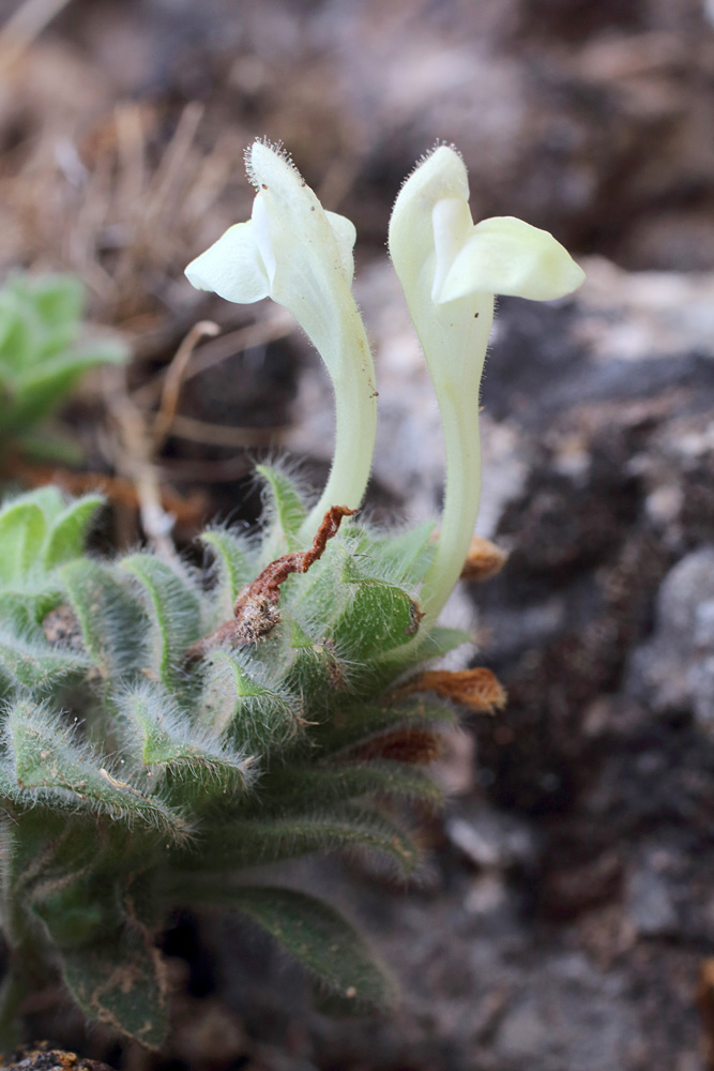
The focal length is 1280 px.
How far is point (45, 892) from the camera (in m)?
0.086
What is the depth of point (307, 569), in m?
0.083
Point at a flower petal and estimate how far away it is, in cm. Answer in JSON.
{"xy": [512, 264], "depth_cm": 7.7}
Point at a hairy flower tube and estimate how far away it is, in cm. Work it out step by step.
Location: (461, 321)
Edge pixels: (427, 625), (457, 154)
Apparent size = sqrt((457 - 427)^2 + (625 - 154)^2) = 472 px
Real size: about 3.0 cm
Distance from the camera = focal length * real size / apparent size = 1280 * 3.0 / 472 = 8.1 cm
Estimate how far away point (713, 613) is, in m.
0.112
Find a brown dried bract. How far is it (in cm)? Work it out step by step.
Location: (269, 591)
Edge pixels: (200, 658), (346, 506)
Apparent size = sqrt((346 - 200)^2 + (658 - 506)^2) = 211 px
Real size: about 1.4 cm
Distance from the camera = focal length * real size / apparent size = 1280 * 1.4 / 211 = 8.5 cm
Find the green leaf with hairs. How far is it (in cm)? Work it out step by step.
Location: (301, 841)
Edge pixels: (192, 851), (404, 832)
Apparent size = sqrt((404 - 192)^2 + (851 - 832)^2) = 213 px
Real size: about 1.5 cm
Distance from the camera = focal length * real size / apparent size = 1280 * 1.5 / 213 = 9.0 cm
